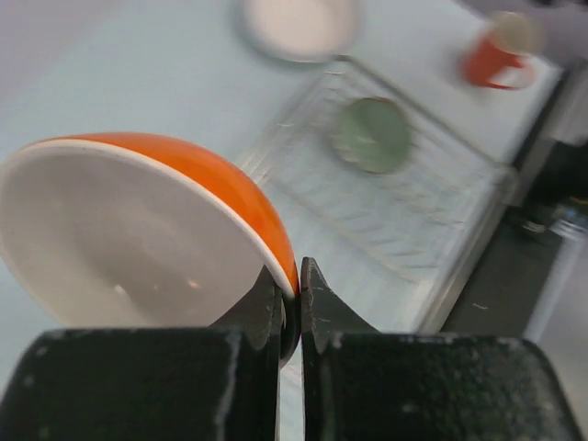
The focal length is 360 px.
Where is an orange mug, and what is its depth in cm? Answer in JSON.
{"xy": [511, 39], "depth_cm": 60.7}
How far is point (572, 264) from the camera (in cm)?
59.1
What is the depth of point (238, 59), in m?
0.60
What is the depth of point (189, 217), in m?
0.15
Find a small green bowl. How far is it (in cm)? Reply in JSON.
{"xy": [372, 133], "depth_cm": 50.6}
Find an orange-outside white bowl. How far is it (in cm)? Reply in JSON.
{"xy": [130, 229], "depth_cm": 15.6}
